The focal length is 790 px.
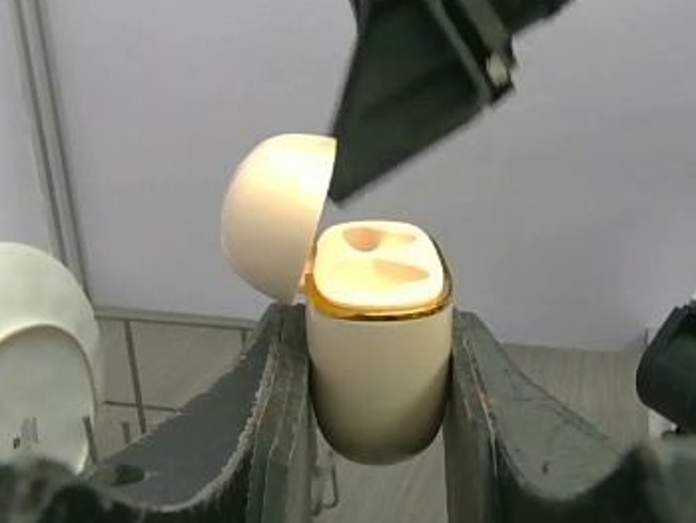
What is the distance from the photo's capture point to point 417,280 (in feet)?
0.380

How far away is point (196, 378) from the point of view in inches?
31.80

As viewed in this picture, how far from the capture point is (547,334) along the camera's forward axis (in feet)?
2.821

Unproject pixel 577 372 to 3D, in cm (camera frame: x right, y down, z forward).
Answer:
(22.5, 10.8, 76.0)

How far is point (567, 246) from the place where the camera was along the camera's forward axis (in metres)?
0.819

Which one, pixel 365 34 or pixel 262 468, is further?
pixel 365 34

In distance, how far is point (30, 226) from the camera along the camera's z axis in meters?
0.987

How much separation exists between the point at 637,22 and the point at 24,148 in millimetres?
718

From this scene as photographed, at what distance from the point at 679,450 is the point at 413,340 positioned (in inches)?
3.02

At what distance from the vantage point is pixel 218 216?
0.946m

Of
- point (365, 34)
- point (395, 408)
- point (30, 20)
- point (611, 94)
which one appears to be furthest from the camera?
point (30, 20)

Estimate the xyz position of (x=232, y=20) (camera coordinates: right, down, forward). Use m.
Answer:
(-0.126, -0.264, 0.857)

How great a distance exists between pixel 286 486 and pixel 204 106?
848 millimetres

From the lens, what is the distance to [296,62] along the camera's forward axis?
2.783 ft

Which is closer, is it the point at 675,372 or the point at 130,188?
the point at 675,372

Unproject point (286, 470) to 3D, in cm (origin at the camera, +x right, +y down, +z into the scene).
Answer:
(-0.7, 2.5, 9.6)

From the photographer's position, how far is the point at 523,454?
0.258 ft

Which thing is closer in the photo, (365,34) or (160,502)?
(160,502)

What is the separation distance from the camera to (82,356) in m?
0.493

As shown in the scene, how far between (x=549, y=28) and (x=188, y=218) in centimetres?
47.8

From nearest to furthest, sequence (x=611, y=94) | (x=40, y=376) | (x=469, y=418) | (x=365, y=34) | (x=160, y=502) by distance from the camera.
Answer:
(x=160, y=502), (x=469, y=418), (x=365, y=34), (x=40, y=376), (x=611, y=94)

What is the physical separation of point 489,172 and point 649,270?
0.195 m
